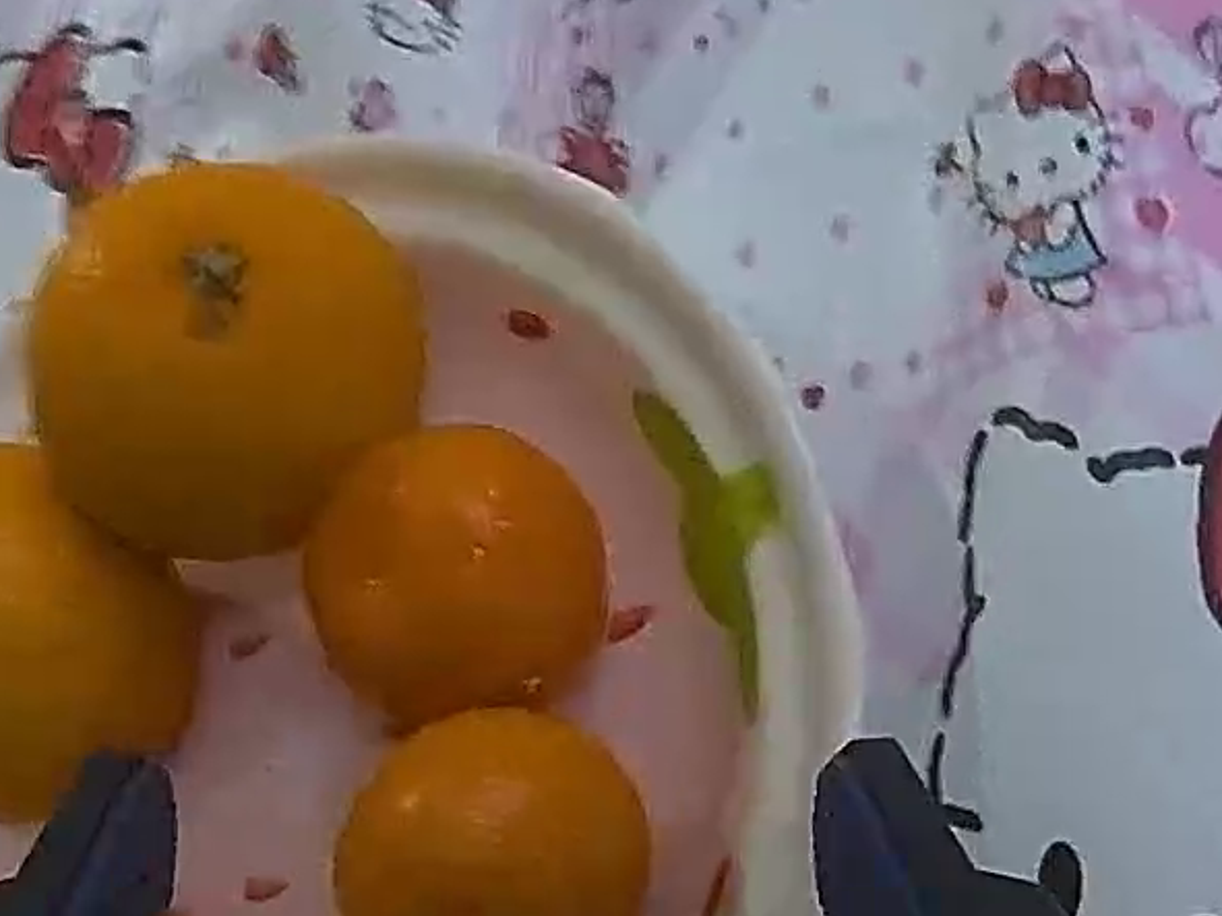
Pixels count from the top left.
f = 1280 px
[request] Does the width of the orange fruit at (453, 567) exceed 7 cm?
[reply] No
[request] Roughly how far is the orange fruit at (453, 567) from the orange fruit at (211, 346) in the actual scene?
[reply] Around 4.5 cm.
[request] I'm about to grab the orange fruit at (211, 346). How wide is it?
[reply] I'd estimate 5.9 cm.
